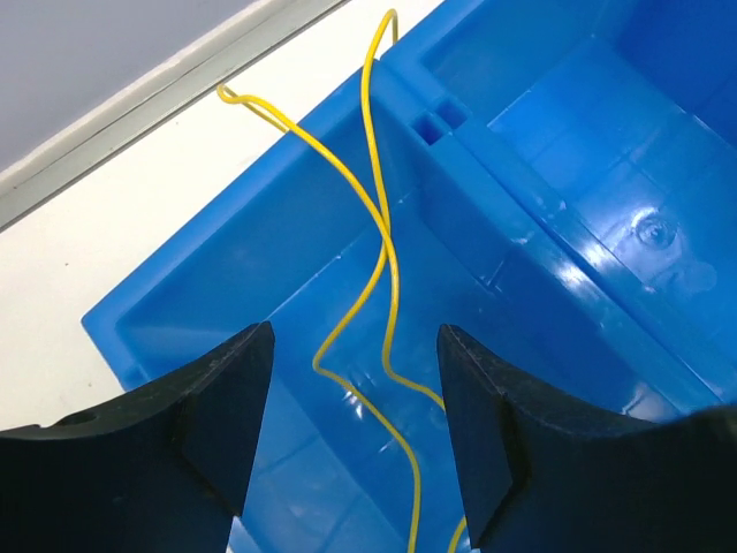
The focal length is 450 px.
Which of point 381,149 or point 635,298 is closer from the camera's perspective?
point 635,298

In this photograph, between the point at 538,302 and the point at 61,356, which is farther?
the point at 61,356

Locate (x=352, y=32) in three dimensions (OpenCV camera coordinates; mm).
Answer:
(-13, -167, 299)

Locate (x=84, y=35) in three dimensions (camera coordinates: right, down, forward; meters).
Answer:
(-0.179, -0.154, 0.277)

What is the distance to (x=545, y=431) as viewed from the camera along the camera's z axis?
0.206 feet

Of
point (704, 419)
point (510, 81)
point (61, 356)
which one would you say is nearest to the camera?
point (704, 419)

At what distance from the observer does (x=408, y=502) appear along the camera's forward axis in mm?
243

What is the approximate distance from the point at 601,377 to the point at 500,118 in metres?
0.164

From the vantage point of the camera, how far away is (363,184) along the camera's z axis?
21.1 cm

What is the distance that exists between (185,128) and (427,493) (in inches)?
10.94

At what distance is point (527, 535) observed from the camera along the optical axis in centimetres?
7.4

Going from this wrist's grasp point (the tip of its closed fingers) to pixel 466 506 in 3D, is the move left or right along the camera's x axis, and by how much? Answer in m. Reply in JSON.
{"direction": "right", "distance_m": 0.031}

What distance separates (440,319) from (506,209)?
0.371 ft

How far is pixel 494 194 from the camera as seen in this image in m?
0.153

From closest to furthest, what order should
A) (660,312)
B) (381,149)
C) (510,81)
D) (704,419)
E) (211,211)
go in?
(704,419)
(660,312)
(211,211)
(381,149)
(510,81)

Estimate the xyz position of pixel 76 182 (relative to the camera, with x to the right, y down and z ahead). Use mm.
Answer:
(-209, -71, 316)

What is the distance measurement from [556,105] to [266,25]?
0.209 meters

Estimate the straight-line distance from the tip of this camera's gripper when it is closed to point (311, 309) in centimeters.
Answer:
12.1

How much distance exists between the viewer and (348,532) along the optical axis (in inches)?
9.01

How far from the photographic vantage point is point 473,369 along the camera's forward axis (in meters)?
0.104

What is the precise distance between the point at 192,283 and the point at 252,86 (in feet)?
0.590

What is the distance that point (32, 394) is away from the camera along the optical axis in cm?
29.2

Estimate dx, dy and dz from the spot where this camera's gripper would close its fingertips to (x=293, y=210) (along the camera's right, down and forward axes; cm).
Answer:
(-2.8, -4.7, 4.2)

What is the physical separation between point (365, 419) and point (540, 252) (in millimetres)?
149

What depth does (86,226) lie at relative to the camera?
305mm

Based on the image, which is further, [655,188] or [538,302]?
[655,188]

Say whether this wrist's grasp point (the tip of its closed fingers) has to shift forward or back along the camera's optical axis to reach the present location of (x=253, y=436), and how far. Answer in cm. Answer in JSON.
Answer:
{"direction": "back", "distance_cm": 1.9}
